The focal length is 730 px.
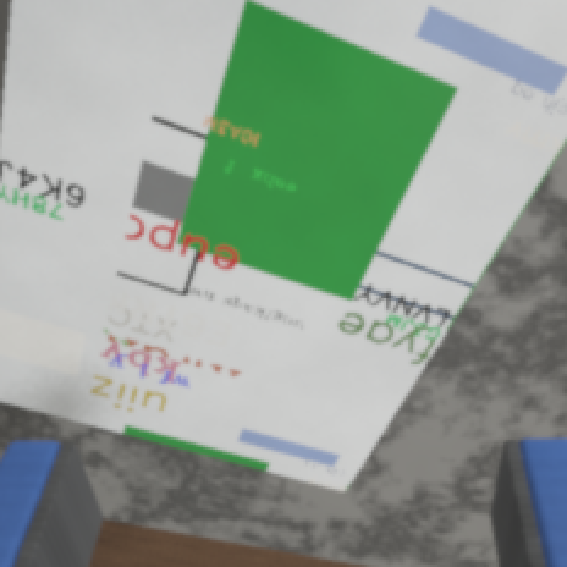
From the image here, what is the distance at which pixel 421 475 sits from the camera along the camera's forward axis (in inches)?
12.70

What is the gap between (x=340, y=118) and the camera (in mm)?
200

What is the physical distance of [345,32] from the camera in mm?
187

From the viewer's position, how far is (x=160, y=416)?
27.5 cm

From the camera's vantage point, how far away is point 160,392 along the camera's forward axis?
0.877ft

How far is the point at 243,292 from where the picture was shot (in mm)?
237

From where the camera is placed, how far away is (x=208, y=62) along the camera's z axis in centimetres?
19.5
